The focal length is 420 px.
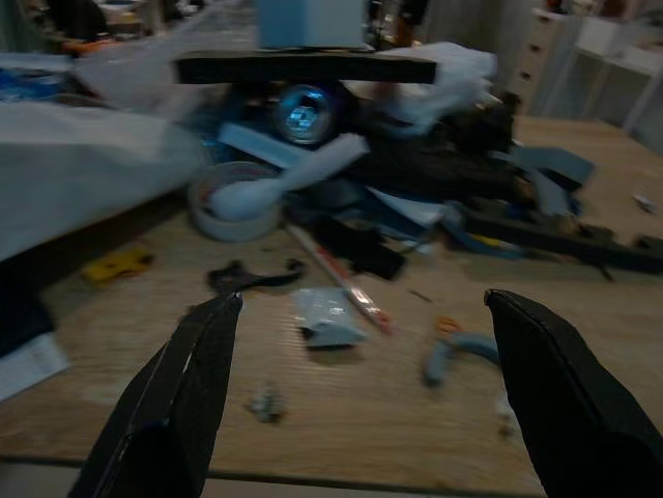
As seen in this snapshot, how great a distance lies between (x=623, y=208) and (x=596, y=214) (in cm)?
5.4

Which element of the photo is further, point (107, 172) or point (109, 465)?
point (107, 172)

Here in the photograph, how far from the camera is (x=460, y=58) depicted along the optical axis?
0.504 metres

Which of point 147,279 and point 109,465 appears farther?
point 147,279

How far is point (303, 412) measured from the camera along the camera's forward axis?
0.239m

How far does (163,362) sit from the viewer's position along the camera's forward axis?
0.075m

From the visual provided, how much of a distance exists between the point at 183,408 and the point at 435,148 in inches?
17.60

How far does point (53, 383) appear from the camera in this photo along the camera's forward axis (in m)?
0.234

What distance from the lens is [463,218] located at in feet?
1.241

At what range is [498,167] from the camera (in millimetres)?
463

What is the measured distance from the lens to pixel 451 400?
256mm

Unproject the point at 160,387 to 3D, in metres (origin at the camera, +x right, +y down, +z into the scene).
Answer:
(-0.029, 0.024, 0.069)

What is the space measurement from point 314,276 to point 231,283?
67 mm

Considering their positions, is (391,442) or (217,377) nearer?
(217,377)

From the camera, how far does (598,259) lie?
380mm

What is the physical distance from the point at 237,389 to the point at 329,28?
336 mm

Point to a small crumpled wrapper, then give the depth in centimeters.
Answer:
(325,317), 29.9 centimeters

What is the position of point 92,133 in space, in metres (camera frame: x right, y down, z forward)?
(-0.169, -0.078, 0.295)
